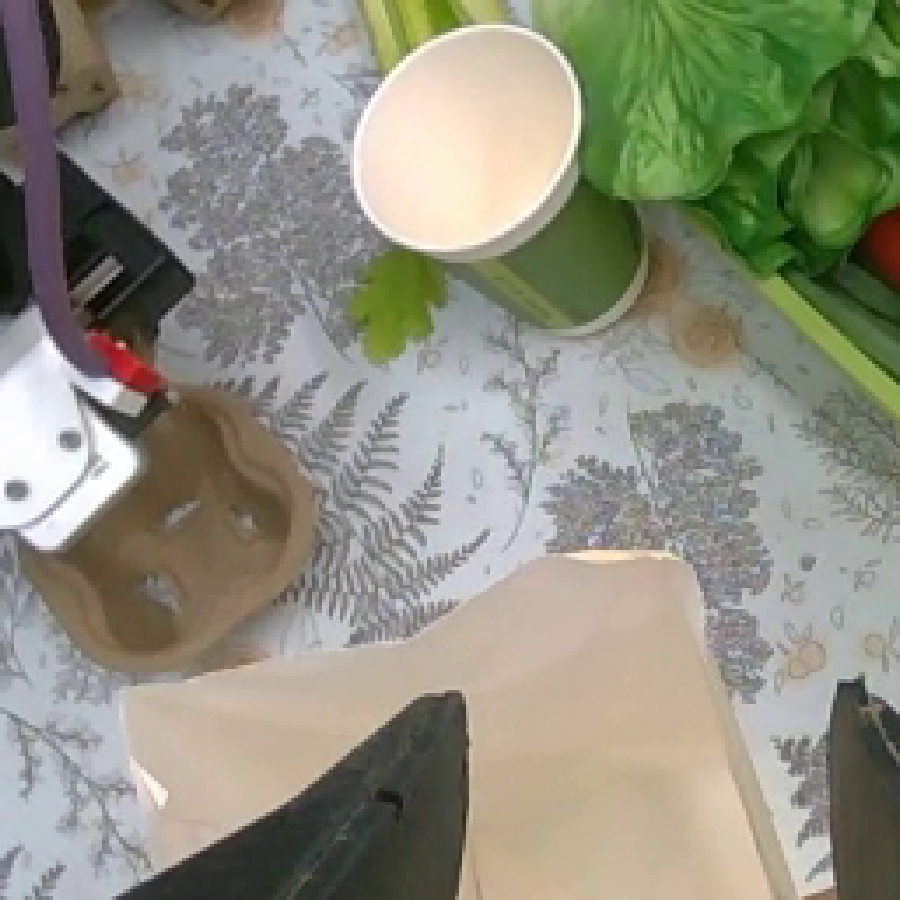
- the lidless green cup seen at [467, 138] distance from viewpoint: 19.5 in.
